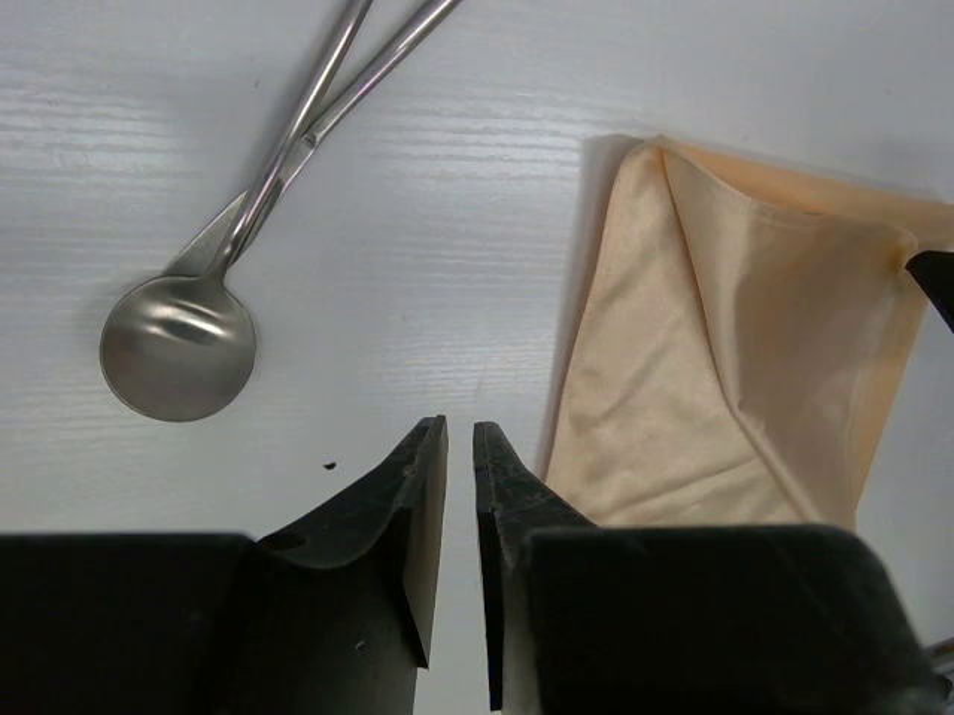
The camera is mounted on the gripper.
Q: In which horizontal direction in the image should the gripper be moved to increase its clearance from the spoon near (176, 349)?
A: Right.
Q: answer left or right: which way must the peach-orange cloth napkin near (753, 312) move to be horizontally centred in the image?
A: Left.
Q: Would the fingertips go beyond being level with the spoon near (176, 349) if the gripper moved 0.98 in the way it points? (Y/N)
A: N.
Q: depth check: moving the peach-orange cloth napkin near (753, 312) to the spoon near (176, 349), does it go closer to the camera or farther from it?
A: Closer.
